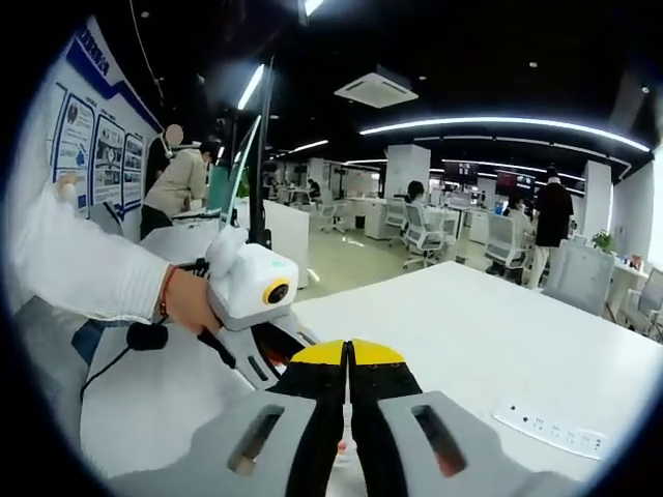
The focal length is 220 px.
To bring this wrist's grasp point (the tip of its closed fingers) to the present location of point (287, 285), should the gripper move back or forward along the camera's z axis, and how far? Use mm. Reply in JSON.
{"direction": "forward", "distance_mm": 49}

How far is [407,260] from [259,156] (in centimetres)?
297.6

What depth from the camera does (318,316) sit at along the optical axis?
44.5 centimetres

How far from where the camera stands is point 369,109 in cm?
380.9

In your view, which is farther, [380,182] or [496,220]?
[380,182]

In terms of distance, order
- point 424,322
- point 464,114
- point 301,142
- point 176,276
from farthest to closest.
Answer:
point 301,142 > point 464,114 > point 424,322 > point 176,276

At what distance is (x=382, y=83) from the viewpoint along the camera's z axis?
7.584 feet

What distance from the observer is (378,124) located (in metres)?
4.377

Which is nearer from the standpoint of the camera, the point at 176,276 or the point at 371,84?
the point at 176,276

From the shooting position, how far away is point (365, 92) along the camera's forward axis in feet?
8.689

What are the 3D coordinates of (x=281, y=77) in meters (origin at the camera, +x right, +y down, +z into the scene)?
(-0.936, -2.511, 2.538)

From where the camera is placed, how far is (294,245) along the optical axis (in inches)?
75.01

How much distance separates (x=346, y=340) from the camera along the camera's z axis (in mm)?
375

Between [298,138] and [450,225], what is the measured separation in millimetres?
4022

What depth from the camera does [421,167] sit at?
5.092m

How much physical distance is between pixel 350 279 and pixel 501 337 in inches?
83.46

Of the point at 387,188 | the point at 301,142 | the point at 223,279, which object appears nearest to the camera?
the point at 223,279

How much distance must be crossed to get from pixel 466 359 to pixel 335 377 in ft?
1.192

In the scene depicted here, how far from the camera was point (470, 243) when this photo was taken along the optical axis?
4346 millimetres

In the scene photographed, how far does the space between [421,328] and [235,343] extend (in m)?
0.374

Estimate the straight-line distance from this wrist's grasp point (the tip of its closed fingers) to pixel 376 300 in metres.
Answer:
0.416

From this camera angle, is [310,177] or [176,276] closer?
[176,276]

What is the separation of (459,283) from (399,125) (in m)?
4.411

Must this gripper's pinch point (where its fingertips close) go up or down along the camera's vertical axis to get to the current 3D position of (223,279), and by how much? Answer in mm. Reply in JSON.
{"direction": "up", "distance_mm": 24}

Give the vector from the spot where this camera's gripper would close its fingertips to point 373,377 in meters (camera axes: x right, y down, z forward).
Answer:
(0.001, -0.001, -0.053)

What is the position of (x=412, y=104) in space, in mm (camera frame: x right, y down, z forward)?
(1281, -2521, 3278)

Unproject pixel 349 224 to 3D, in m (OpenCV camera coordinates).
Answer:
(0.151, -0.385, 4.765)
